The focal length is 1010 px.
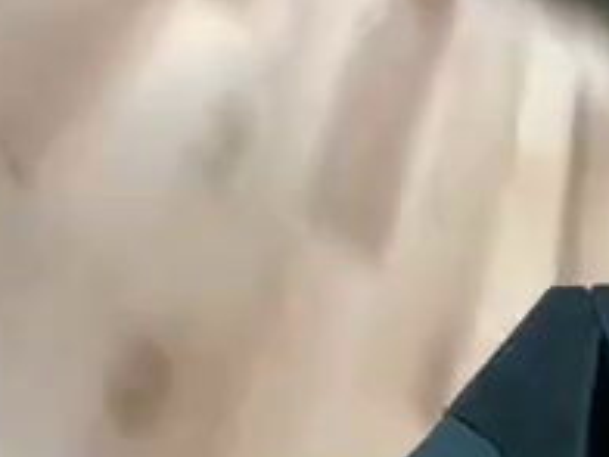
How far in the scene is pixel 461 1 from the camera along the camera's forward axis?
1.989 feet

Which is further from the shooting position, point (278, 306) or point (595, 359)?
point (278, 306)

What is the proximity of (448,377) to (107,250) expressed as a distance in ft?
0.49

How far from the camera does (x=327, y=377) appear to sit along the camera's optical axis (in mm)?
404

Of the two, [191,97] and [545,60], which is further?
[545,60]

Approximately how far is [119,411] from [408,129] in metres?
0.22

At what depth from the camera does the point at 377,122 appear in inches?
19.87

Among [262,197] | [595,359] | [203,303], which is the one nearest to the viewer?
[595,359]

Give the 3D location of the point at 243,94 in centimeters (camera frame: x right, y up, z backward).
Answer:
(-2.6, 6.2, -47.5)

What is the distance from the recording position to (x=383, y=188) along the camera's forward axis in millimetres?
480

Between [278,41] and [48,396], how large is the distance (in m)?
0.22

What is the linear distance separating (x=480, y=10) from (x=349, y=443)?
31.8 cm

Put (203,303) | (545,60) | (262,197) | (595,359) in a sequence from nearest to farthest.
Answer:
(595,359) < (203,303) < (262,197) < (545,60)

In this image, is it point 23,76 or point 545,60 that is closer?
point 23,76

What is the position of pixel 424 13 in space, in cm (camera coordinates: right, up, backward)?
(7.0, 12.5, -58.0)

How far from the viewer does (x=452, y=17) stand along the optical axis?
0.59 metres

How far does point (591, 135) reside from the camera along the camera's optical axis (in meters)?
0.58

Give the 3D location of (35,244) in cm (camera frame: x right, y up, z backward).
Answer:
(-9.3, -0.5, -38.5)

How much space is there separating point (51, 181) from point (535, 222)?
9.50 inches

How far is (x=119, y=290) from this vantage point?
38.8 cm

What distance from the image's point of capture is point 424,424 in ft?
1.35

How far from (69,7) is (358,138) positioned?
5.56 inches

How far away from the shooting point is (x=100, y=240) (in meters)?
0.40
